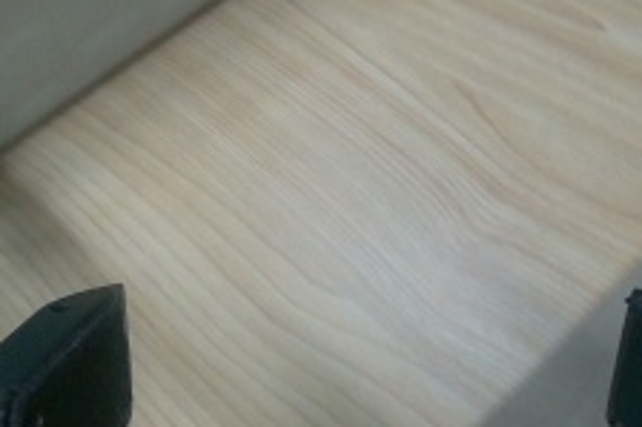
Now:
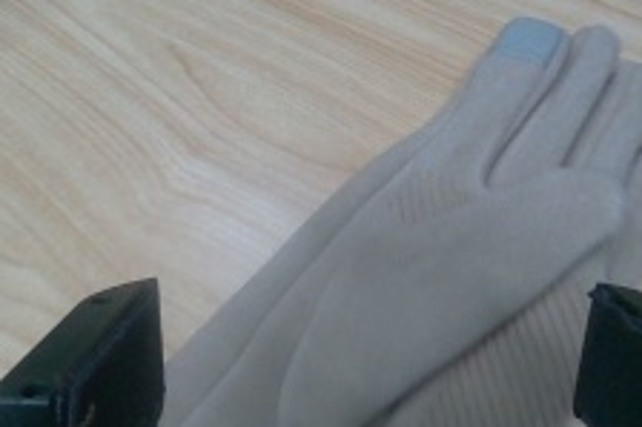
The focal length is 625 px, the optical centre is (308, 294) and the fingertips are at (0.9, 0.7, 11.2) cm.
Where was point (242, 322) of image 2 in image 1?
[575, 373]
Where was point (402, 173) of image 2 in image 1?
out of view
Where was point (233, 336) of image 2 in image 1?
[567, 386]
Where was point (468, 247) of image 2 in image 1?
out of view
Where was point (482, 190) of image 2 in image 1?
out of view
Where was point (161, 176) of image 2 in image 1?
[465, 215]
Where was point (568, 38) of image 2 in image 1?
out of view
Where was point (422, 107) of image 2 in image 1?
out of view
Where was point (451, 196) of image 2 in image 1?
out of view
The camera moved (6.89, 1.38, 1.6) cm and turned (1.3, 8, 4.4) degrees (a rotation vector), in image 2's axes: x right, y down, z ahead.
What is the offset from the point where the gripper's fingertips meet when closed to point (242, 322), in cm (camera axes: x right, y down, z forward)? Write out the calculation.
Match in image 1: (575, 373)
Lens distortion: small
Without the rotation = (575, 373) rotated by (-1.3, -8, -4.4) degrees = (483, 367)
Shift in x = 483 − 242 = 241 px
Pixels from centre = 483 − 308 = 175 px
Depth = (focal length × move right − pixels from centre × move ahead) ÷ shift = (625 × 6.89 − 175 × 1.6) ÷ 241 = (4306.25 − 280) ÷ 241 = 4026.25 ÷ 241 = 16.7 cm
Right of the camera = (x − centre x) × depth ÷ focal length = (242 − 308) × 16.7 ÷ 625 = -1.8 cm
Down from the camera = (y − centre y) × depth ÷ focal length = (322 − 294) × 16.7 ÷ 625 = 0.7 cm
From the fingertips = (right, down, depth) − fingertips = (-1.8, 0.7, 16.7) − (0.9, 0.7, 11.2) = (-2.7, 0.0, 5.5) cm
Would the fingertips close on that exact spot? no
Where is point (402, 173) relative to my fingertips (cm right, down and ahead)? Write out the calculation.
Match in image 1: out of view, so can't triangulate
Depth ≈ 18.7 cm
Right of the camera = (x − centre x) × depth ÷ focal length = (402 − 308) × 18.7 ÷ 625 = 2.8 cm
Down from the camera = (y − centre y) × depth ÷ focal length = (173 − 294) × 18.7 ÷ 625 = -3.6 cm
From the fingertips = (right, down, depth) − fingertips = (2.8, -3.6, 18.7) − (0.9, 0.7, 11.2) = (1.9, -4.3, 7.5) cm
Would the fingertips close on that exact spot? no
